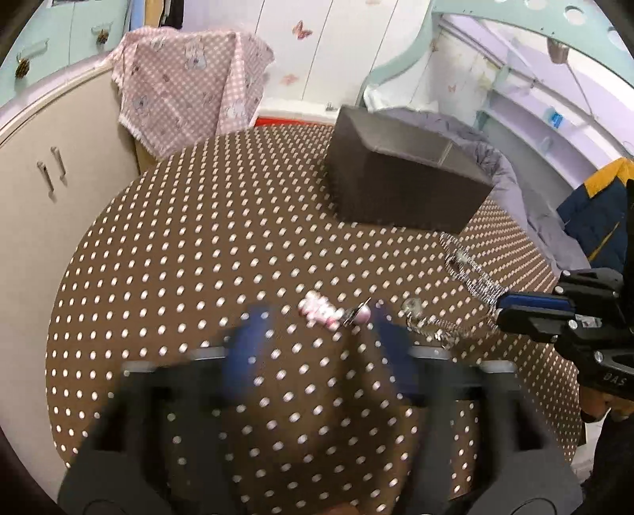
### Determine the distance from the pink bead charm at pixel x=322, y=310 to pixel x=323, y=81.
roughly 1628 mm

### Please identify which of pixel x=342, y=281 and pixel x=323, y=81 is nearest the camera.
pixel x=342, y=281

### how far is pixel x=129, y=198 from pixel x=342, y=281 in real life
roughly 179 mm

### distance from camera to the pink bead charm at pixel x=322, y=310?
roughly 135 mm

